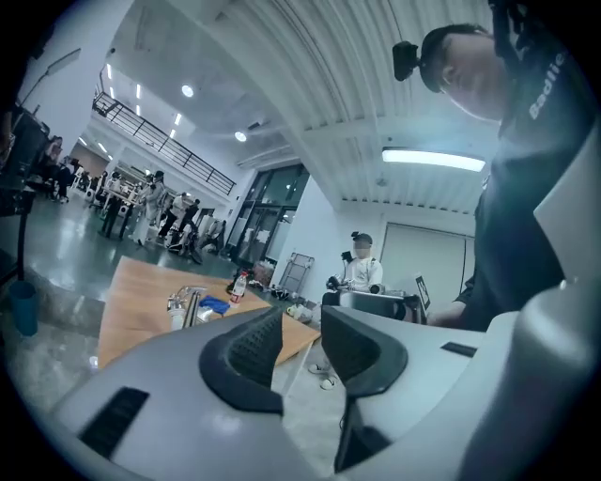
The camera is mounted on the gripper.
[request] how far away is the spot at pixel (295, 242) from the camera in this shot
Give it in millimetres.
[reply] 3641 millimetres.
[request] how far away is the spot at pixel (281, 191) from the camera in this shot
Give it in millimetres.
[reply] 5208 millimetres.
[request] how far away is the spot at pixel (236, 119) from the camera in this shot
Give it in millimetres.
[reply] 3881 millimetres.
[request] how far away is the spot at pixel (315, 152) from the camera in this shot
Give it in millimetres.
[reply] 2007 millimetres.
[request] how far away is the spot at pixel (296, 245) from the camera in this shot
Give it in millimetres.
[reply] 3599 millimetres.
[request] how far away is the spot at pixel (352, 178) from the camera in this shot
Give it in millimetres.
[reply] 2415 millimetres.
